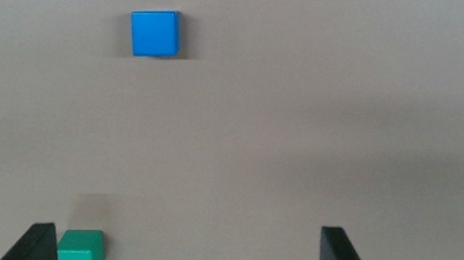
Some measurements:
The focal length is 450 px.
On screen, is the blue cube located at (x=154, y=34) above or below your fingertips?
above

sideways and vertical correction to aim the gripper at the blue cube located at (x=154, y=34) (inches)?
left 2.5 inches, then up 2.6 inches

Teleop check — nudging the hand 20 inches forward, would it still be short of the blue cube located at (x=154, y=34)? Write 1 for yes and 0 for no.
0

